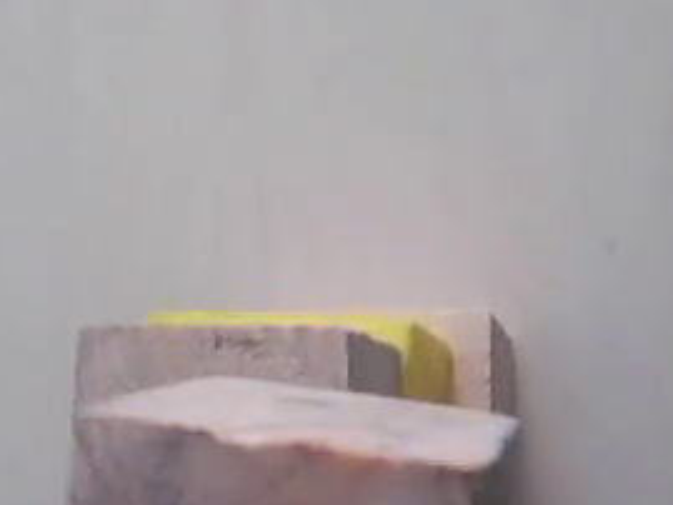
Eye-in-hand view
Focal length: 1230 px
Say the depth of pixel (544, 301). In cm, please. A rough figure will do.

Around 39 centimeters.

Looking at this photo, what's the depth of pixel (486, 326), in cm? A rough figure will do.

Around 31 centimeters.

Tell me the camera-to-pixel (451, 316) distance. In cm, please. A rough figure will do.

Around 31 centimeters.

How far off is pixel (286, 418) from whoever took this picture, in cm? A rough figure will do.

Around 12 centimeters.

